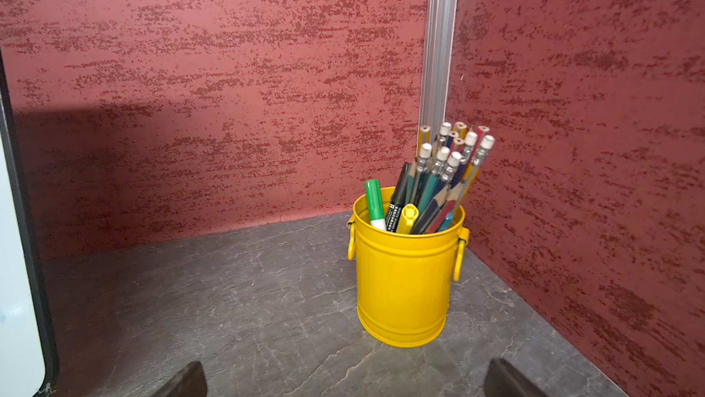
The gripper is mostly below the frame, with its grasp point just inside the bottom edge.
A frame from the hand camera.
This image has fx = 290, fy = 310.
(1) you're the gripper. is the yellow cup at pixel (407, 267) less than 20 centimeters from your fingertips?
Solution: Yes.
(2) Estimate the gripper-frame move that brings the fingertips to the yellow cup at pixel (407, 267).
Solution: Right 5.1 centimeters; down 4.8 centimeters; forward 12.6 centimeters.
